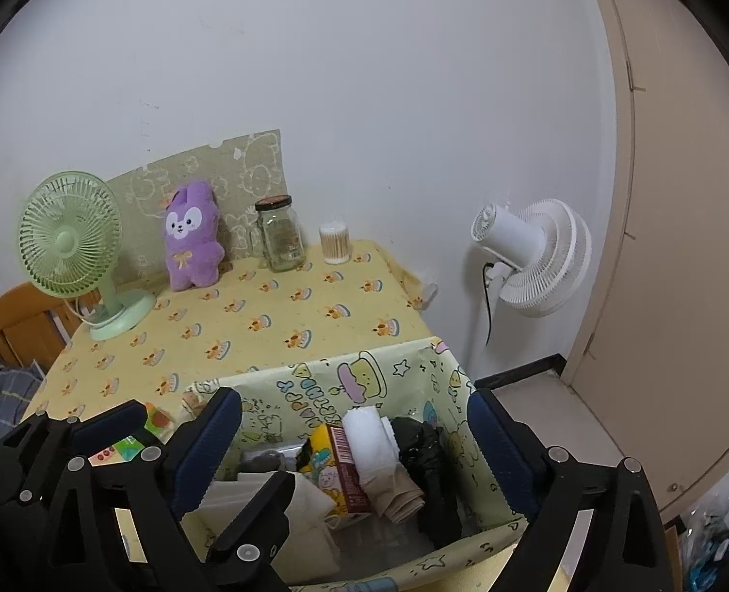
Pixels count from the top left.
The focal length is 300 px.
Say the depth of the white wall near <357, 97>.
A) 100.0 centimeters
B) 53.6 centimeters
B
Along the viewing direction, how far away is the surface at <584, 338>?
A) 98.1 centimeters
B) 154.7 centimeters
A
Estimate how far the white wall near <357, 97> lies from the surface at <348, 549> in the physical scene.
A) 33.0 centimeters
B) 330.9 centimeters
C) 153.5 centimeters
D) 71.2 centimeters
D
